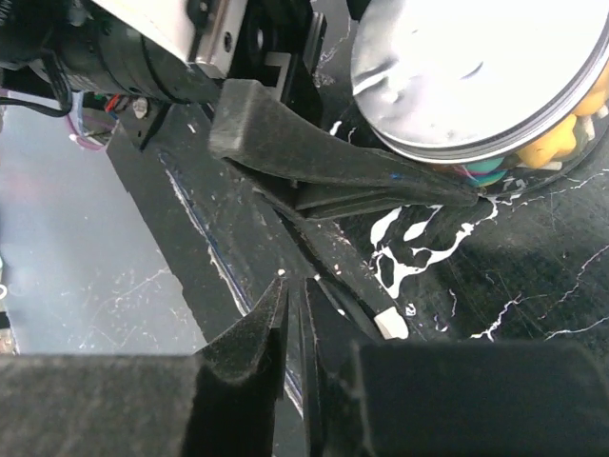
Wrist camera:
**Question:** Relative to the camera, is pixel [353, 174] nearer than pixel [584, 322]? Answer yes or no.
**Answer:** Yes

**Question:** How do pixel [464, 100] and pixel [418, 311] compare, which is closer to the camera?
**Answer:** Pixel [464, 100]

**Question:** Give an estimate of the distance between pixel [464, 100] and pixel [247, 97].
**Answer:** 6.8 centimetres

